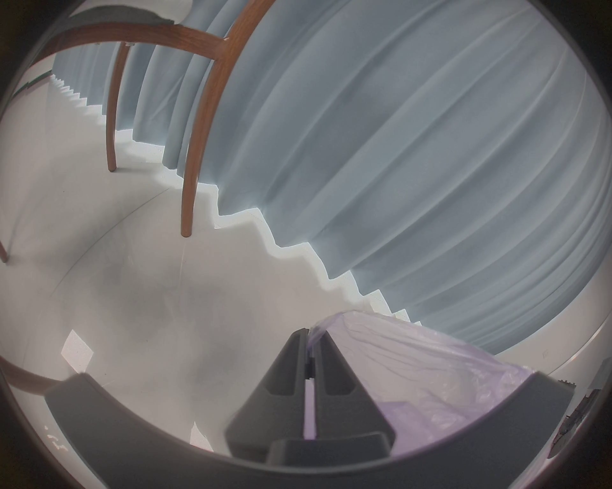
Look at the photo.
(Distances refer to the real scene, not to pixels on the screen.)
**Based on this photo, what's the distance between the spot at (402, 248) and the spot at (183, 295)?**
Approximately 589 millimeters

**Judging from the image, how far is the spot at (395, 137) from the spot at (408, 261)?**
Approximately 357 millimeters

**Depth to the spot at (402, 248), please.**
Approximately 471 millimeters

**Where along the depth axis is the spot at (408, 261), counting from the camera?**
Approximately 463 millimeters

**What's the range from the camera to the spot at (183, 295)?**
Approximately 284 millimeters

**How far away from the viewer does the spot at (215, 173) sit?**
Approximately 412 millimeters

